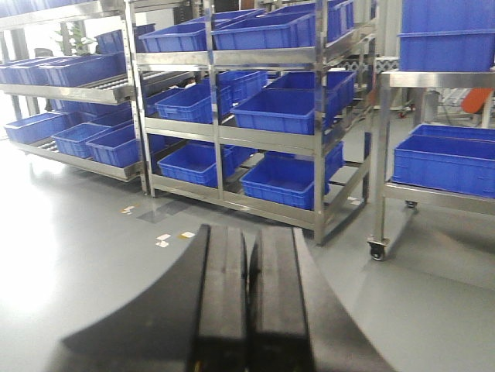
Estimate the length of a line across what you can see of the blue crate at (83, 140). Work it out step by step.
Actual size ≈ 43.5 cm
Edges: (59, 150), (110, 130)
Apparent size = √((110 - 59)² + (150 - 130)²) = 55 px
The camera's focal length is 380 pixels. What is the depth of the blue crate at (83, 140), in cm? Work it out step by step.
Distance = focal length × actual size / apparent size = 380 × 43.5 / 55 = 300.5 cm
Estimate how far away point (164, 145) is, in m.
2.756
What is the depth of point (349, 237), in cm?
199.9
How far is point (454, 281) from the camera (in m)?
1.606
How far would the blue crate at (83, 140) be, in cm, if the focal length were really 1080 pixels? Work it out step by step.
Distance = focal length × actual size / apparent size = 1080 × 43.5 / 55 = 854.2 cm
